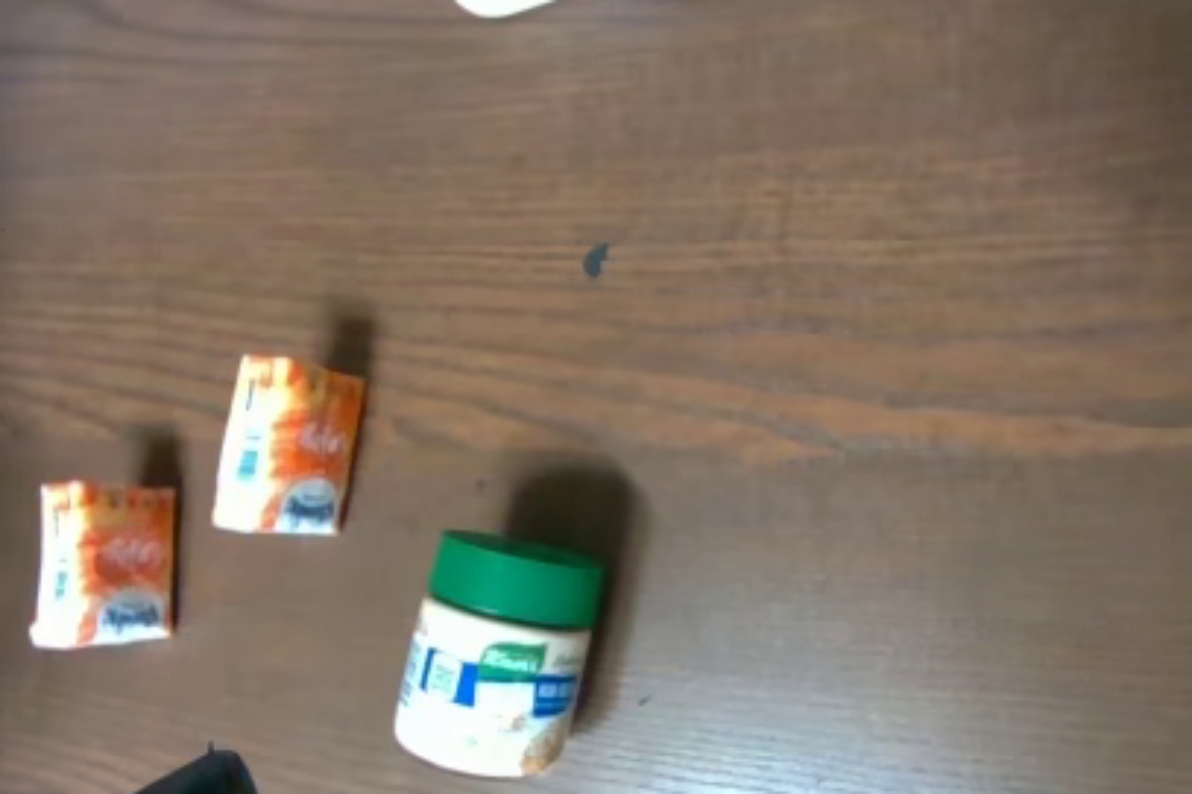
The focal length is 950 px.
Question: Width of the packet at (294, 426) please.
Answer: Approximately 0.05 m.

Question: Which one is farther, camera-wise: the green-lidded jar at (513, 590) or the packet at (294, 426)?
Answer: The packet, by depth.

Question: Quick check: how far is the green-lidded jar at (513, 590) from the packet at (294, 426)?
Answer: I get 0.14 m.

